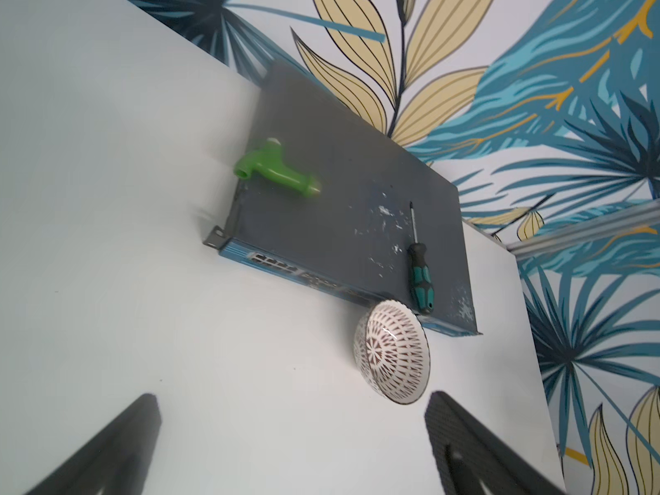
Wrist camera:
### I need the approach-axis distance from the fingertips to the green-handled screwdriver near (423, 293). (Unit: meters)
about 0.254 m

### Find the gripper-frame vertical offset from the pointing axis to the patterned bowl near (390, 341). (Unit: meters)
0.200 m down

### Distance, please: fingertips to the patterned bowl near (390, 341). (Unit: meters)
about 0.335 m

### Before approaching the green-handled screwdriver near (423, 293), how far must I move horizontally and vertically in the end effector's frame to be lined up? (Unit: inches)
7.2 in to the right / 5.5 in down

